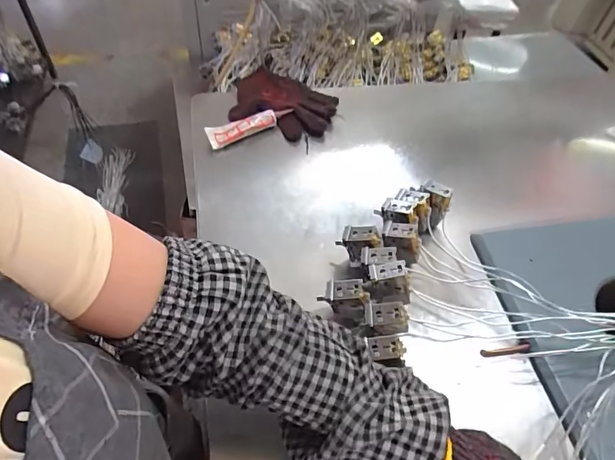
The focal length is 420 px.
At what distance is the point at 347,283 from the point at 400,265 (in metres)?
0.062

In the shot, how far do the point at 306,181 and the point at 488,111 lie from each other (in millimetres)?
379

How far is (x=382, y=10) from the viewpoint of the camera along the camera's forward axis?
1.090 m

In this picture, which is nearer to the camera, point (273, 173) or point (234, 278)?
point (234, 278)

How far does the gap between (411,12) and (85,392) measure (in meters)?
1.175

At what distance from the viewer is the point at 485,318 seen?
0.471 m

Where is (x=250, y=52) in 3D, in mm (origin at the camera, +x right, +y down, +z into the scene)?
(-146, -457, 1082)

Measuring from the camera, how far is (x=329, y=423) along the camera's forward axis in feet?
1.022

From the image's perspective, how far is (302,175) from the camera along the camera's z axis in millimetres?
628

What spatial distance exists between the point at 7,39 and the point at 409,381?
214.0 centimetres

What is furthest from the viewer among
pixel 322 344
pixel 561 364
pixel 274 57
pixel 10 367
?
pixel 274 57

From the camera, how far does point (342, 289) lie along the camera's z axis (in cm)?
45.0

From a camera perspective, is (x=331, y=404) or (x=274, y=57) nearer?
(x=331, y=404)

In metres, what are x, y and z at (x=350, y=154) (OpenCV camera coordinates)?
(0.068, -0.119, 0.667)

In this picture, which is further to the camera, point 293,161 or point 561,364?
point 293,161

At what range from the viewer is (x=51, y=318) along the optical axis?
0.741 feet

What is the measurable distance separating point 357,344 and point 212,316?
12.2 cm

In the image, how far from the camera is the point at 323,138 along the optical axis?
673mm

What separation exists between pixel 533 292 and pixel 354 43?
89.1cm

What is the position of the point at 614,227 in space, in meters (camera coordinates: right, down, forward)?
(0.444, -0.003, 0.615)

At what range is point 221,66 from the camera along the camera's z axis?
1109mm

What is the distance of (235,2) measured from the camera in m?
1.040

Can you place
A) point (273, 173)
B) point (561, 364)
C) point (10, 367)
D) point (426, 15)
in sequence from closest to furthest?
point (10, 367) → point (561, 364) → point (273, 173) → point (426, 15)
